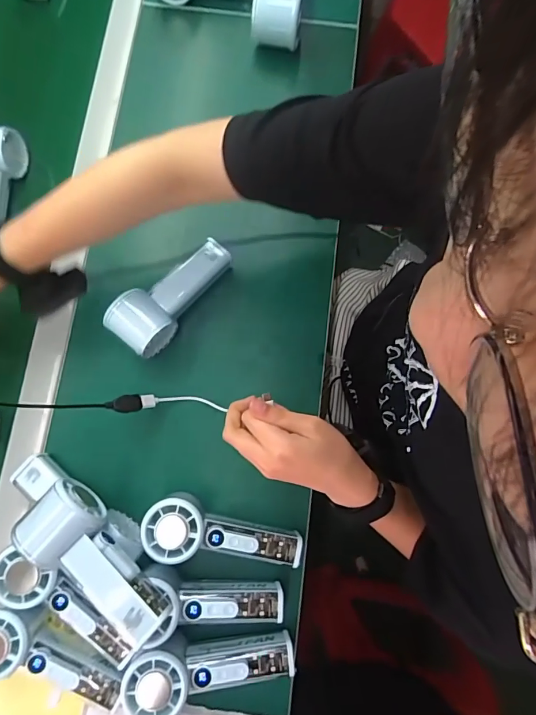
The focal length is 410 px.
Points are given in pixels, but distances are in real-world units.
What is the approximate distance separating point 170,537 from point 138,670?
0.368 ft

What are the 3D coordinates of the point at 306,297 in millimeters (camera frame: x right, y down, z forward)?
(46, -73, 497)

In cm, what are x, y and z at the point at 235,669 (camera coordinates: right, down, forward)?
(-3.0, 28.4, 37.6)

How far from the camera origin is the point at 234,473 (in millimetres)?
465

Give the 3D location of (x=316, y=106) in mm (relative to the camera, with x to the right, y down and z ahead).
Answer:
(35, -180, 297)

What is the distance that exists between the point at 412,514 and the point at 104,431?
0.342m

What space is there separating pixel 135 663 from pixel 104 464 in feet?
0.612

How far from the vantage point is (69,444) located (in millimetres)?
450

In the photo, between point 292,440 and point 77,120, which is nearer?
point 292,440

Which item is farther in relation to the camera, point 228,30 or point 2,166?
point 228,30

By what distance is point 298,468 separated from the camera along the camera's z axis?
0.342 metres

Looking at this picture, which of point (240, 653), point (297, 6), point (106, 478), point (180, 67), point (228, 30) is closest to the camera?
point (240, 653)

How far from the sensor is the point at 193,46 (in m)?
0.622

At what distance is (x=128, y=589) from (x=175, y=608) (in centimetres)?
5.7

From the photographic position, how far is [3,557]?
1.248 ft

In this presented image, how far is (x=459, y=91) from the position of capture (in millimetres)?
271

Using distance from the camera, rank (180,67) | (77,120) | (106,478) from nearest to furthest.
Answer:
(106,478) < (180,67) < (77,120)

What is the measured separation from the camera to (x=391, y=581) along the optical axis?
103.0cm

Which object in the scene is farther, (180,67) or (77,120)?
(77,120)

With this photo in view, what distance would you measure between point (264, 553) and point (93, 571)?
154 millimetres

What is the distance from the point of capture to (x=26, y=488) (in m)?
0.417

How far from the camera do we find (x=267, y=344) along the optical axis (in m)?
0.490

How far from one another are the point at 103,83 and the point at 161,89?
199 mm
